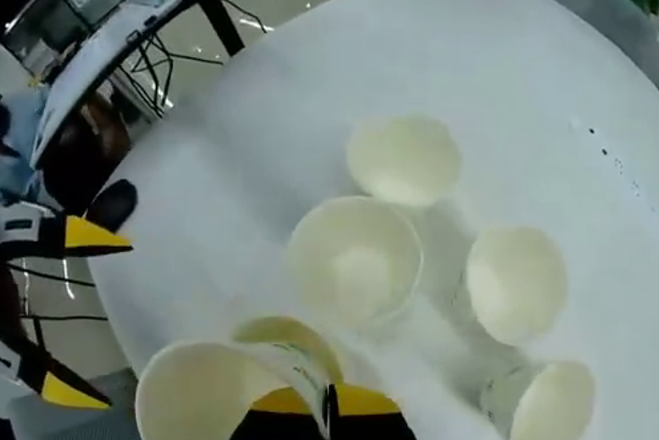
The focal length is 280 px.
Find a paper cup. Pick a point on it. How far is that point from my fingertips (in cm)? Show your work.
Where the fingertips would meet: at (347, 362), depth ≈ 12.8 cm
Paper cup: at (373, 266), depth ≈ 22.5 cm
Ahead = object depth - fingertip depth = 22.5 - 12.8 = 9.7 cm
Right of the fingertips ≈ 2.9 cm
Down from the fingertips ≈ -4.1 cm
Distance = sqrt(ahead^2 + right^2 + down^2) = sqrt(9.7^2 + 2.9^2 + (-4.1)^2) = 10.9 cm
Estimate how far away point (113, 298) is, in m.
0.266
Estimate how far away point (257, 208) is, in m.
0.258
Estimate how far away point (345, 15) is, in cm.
33.6
